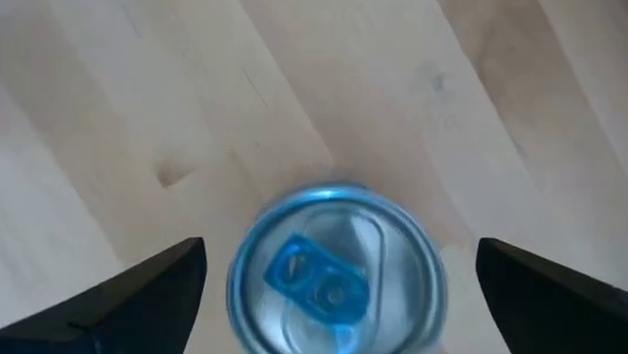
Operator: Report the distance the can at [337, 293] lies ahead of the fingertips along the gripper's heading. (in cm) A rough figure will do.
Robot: 7
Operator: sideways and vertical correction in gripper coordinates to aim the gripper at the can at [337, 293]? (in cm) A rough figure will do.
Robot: right 1, down 6
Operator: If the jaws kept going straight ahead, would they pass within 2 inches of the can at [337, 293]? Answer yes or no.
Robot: No.
